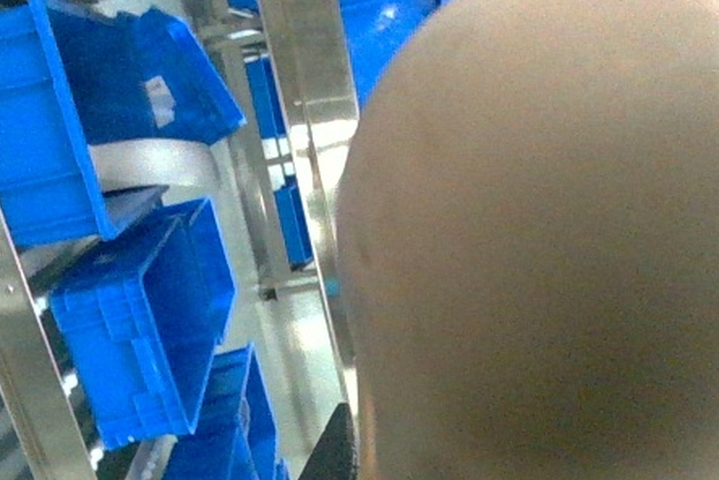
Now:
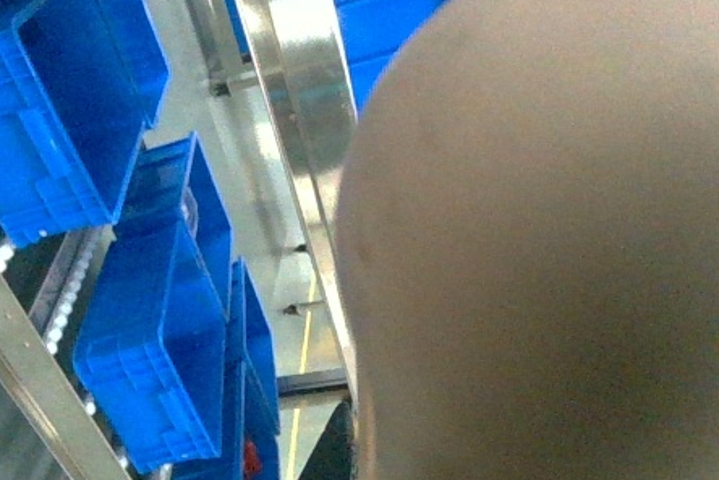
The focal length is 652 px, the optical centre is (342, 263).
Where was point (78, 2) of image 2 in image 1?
[176, 243]
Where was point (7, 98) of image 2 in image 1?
[124, 328]
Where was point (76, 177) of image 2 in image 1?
[168, 393]
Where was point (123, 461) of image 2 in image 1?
out of view
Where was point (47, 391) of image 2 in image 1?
out of view
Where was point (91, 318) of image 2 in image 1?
out of view
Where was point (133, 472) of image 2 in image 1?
out of view
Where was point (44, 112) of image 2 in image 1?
[152, 341]
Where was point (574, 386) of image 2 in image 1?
on the gripper
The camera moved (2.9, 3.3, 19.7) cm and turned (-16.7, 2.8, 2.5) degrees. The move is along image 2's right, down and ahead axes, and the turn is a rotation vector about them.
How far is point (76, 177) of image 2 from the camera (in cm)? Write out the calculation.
In image 1: (168, 393)
Lens distortion: small
Without the rotation = (168, 393) rotated by (16.7, -2.8, -2.5) degrees = (138, 210)
Shift in x = 138 − 76 = 62 px
Pixels from centre = 138 − 342 = -204 px
Depth = (focal length × move right − pixels from centre × move ahead) ÷ shift = (652 × 2.9 − (-204) × 19.7) ÷ 62 = (1890.8 − (-4018.8)) ÷ 62 = 5909.6 ÷ 62 = 95.3 cm
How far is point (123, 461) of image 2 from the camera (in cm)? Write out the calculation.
In image 1: out of view, so can't triangulate
Depth by eye ≈ 121.2 cm
